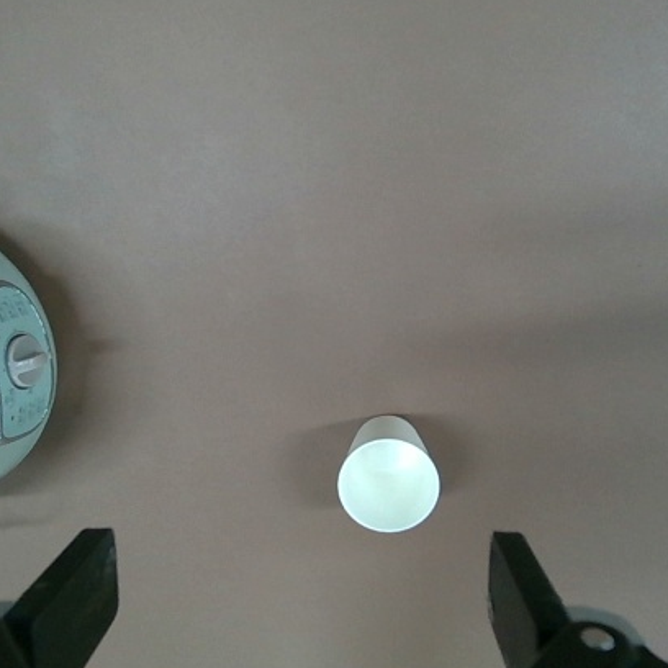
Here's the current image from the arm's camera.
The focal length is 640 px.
Input: Straight-line distance, gripper fingertips to the white cup at (390, 475) in centimeters? Round it. Answer in a sentence.
Output: From the end effector fingertips to the white cup at (390, 475) it is 32 centimeters.
